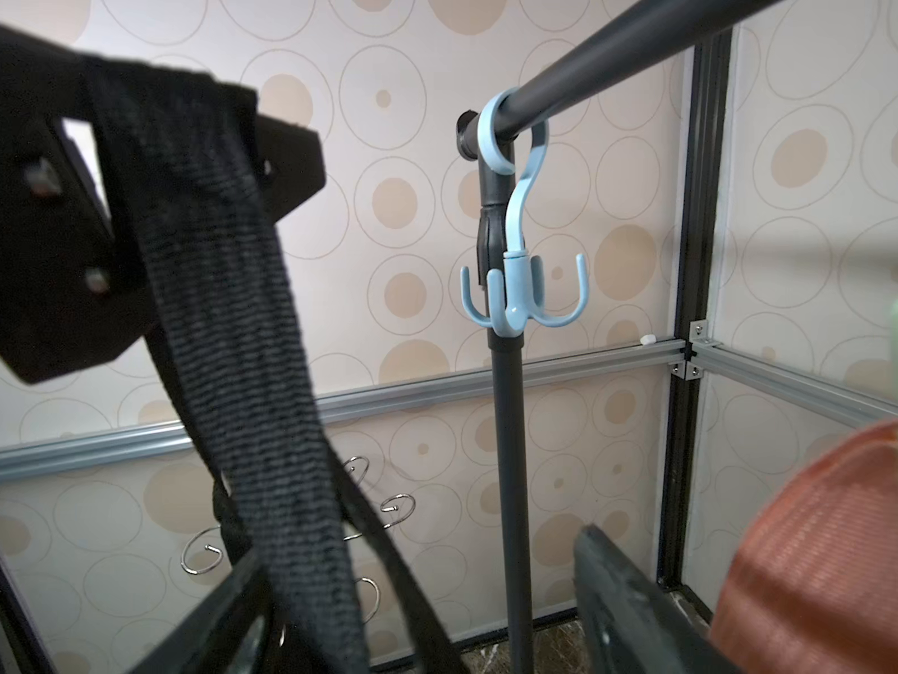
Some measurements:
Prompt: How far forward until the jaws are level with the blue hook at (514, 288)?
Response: 0.164 m in the pointing direction.

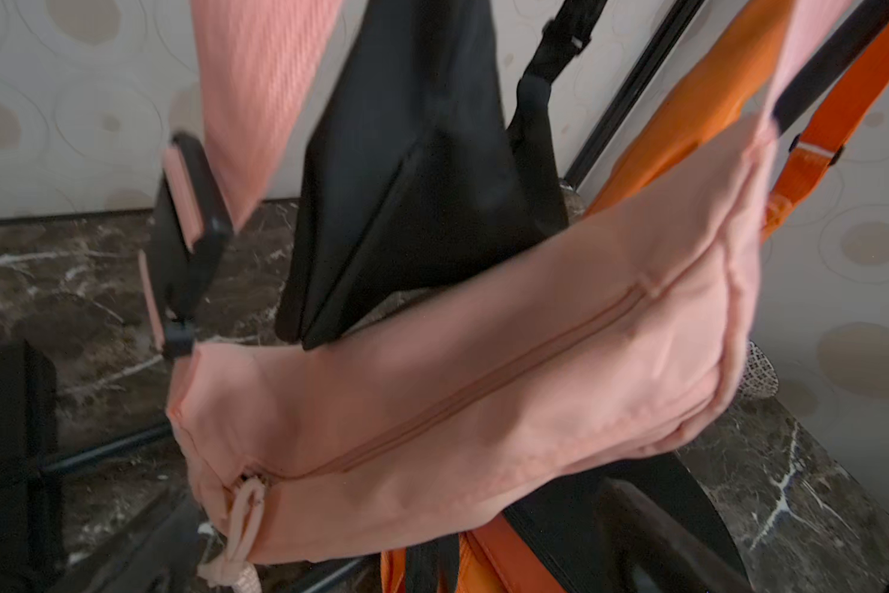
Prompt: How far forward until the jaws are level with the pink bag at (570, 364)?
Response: 0.038 m in the pointing direction.

